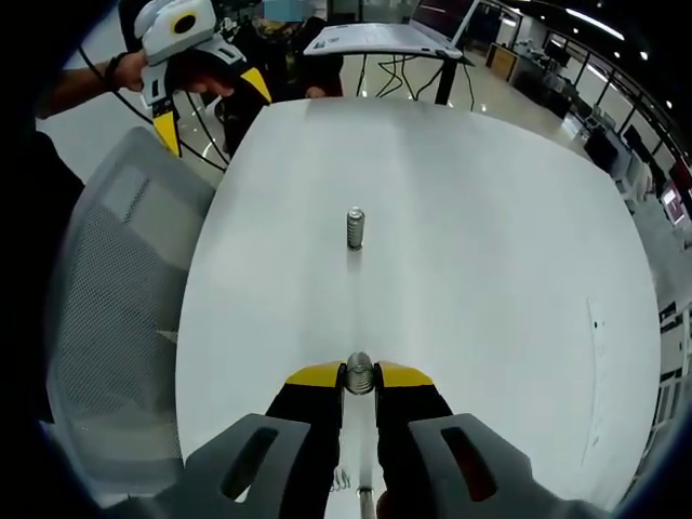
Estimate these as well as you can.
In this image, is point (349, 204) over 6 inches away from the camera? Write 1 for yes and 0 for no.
1
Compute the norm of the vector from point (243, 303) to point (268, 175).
Best guess: 7.2 inches.
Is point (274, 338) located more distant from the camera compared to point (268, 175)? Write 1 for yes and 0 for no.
0
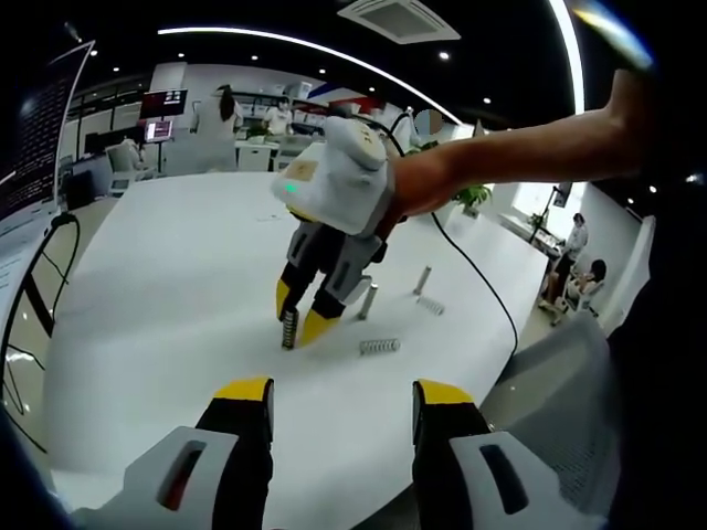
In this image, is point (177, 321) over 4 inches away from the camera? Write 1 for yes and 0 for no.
1
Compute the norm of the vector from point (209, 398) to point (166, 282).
Best guess: 8.3 inches.
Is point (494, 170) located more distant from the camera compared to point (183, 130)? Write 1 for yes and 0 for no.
0
